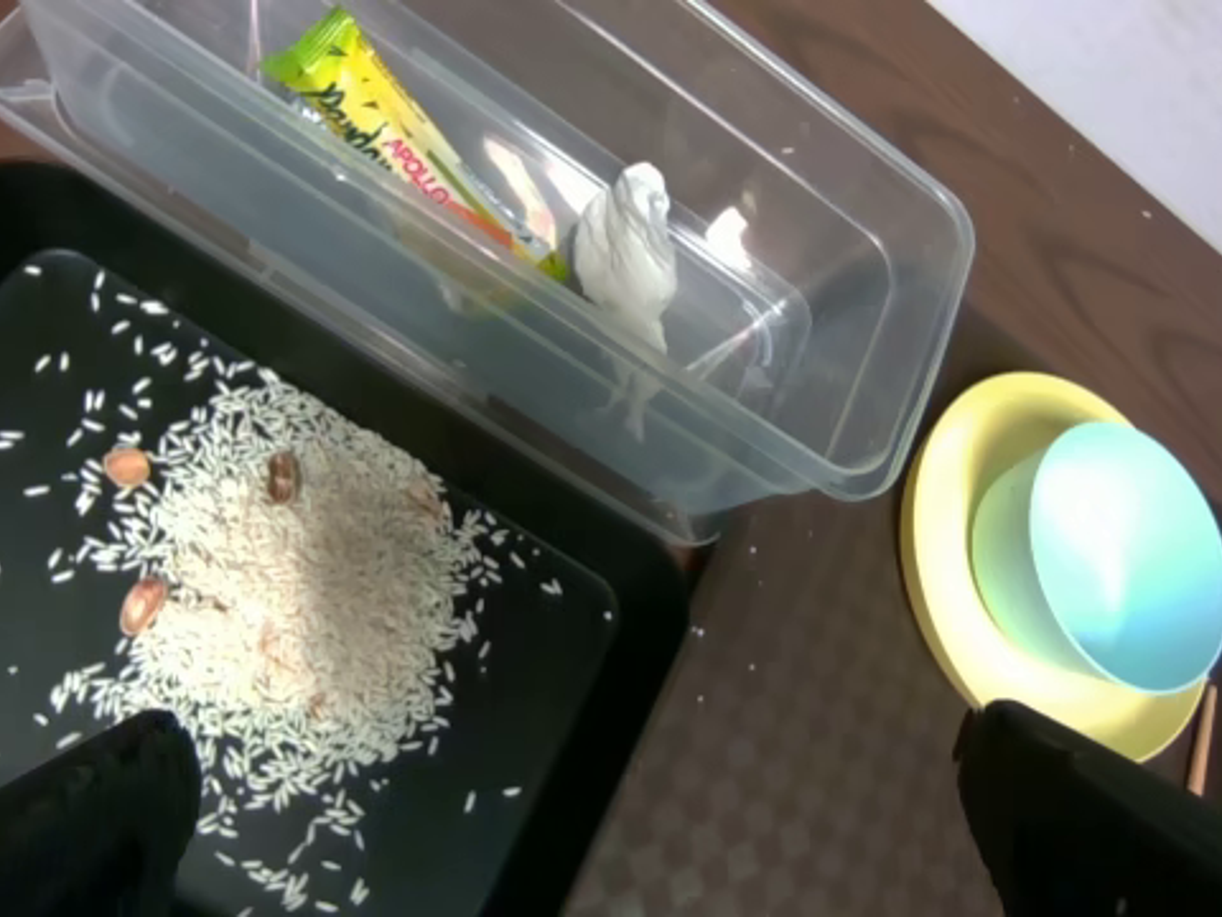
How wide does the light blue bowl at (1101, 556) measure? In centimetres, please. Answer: That'd be about 11.6 cm.
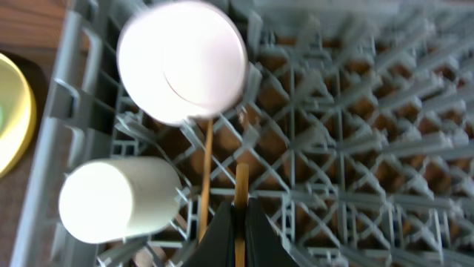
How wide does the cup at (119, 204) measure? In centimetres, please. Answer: That'd be about 5.7 cm.
